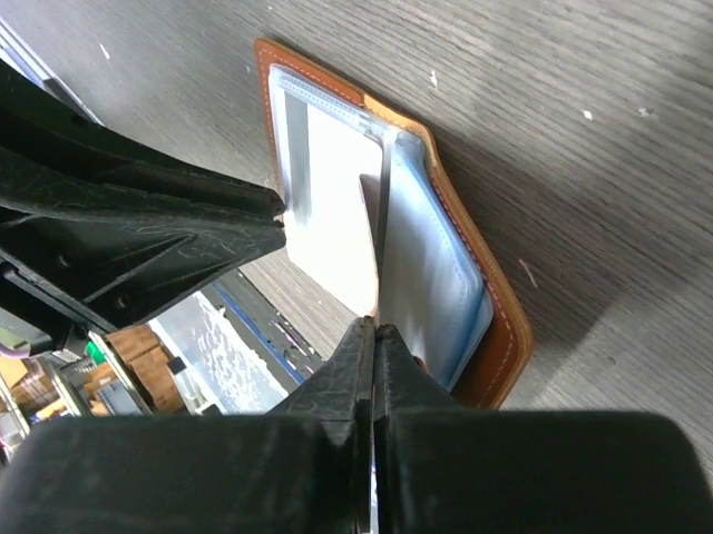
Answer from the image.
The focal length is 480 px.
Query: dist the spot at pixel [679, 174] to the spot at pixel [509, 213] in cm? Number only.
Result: 4.6
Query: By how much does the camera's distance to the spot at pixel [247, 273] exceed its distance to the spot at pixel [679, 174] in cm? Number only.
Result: 25.0
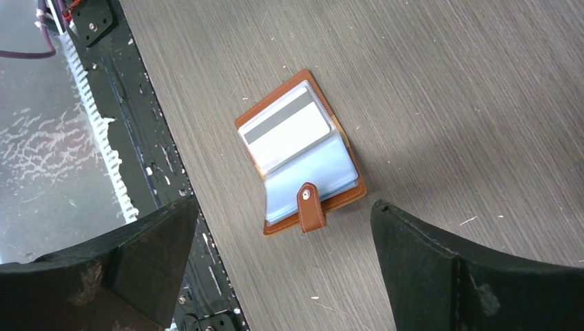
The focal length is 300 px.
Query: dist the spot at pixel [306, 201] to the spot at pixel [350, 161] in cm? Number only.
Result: 5.6
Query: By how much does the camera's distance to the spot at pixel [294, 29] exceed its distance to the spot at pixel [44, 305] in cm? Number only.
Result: 25.8
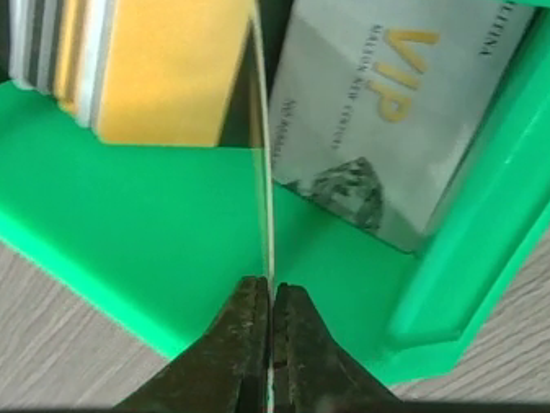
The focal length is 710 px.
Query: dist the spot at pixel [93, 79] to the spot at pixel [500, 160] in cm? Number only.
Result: 11.1
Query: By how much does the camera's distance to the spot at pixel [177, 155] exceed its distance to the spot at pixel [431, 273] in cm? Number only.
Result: 4.7
